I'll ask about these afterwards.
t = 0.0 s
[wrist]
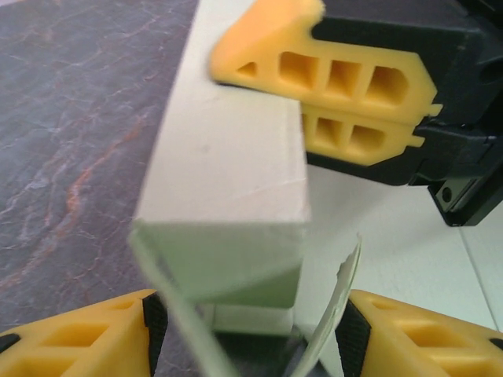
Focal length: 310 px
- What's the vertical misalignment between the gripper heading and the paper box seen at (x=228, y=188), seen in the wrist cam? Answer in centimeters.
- Up 4.2 cm
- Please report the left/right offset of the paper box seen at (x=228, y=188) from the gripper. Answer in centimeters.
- Left 0.5 cm
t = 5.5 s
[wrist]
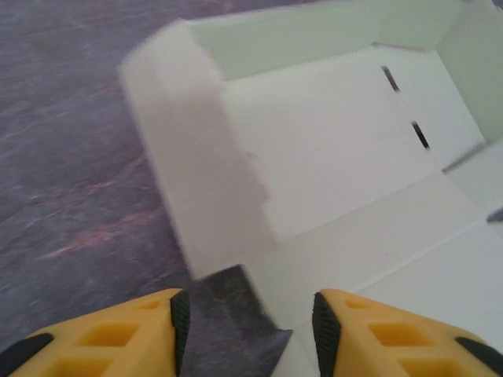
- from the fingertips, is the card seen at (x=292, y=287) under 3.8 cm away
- No
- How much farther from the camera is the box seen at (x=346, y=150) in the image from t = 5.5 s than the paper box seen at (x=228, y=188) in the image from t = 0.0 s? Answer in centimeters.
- 13.5 cm
